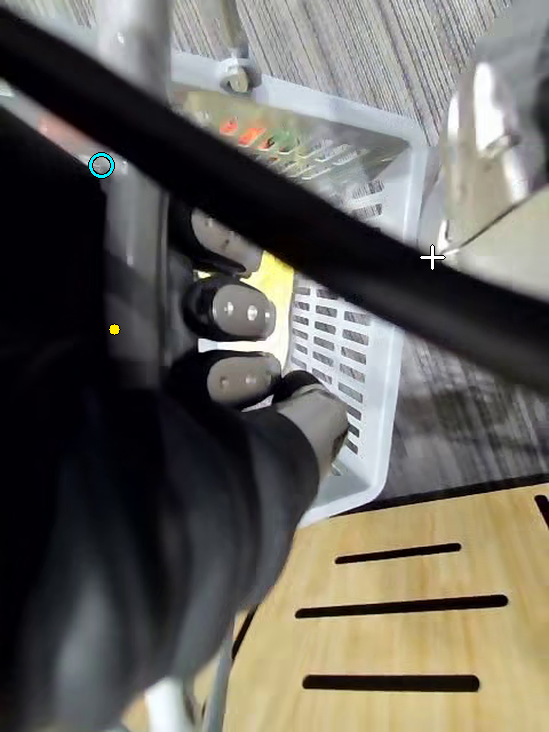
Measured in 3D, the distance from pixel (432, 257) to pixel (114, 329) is 6 centimetres.
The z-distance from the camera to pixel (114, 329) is 6 centimetres.
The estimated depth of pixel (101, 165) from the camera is 6 centimetres.
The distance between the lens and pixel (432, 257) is 5 centimetres.
